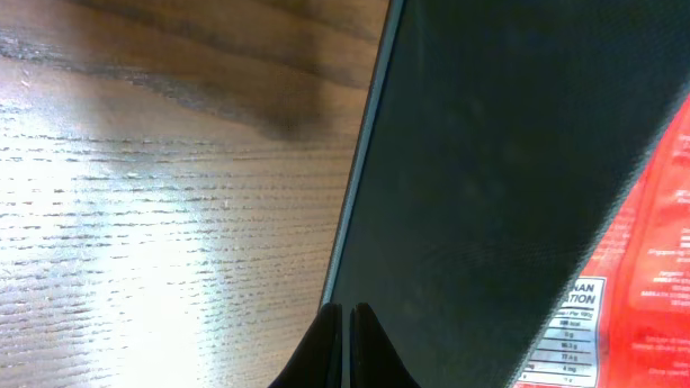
(1) What is the direct line distance between the point at column 207, row 301 and the point at column 166, row 115? (Unit: mm) A rough figure will do.
Solution: Somewhere around 73 millimeters.
(2) I want to know how far the point at column 333, row 214 is from the point at column 225, row 106. (Unit: mm) A rough figure will do.
Solution: Straight line: 59 millimeters.
(3) What's the depth of the point at column 333, row 214 in this frame? (Unit: mm) A rough figure will do.
Solution: Somewhere near 144 millimeters.
(4) Can you tell if the point at column 169, row 328 is closer to the camera than the point at column 225, row 106?
Solution: No.
(5) I want to know how far the point at column 195, row 224 is from the camera. (Unit: mm) A rough figure will do.
Solution: About 119 millimeters from the camera.
(6) does the point at column 207, row 301 sit further than 100 millimeters away from the lens
Solution: Yes.
